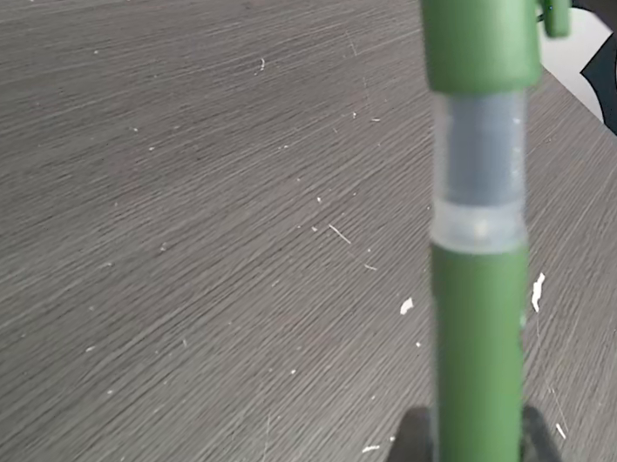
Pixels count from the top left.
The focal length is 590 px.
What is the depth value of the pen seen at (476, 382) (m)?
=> Approximately 0.065 meters.
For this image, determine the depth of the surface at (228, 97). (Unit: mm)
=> Approximately 401 millimeters.
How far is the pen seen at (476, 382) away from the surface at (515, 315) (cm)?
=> Approximately 0.8 centimeters.
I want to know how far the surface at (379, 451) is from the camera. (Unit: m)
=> Approximately 0.307 meters.
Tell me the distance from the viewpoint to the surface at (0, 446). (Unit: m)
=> Approximately 0.261 meters.
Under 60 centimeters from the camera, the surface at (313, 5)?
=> Yes.
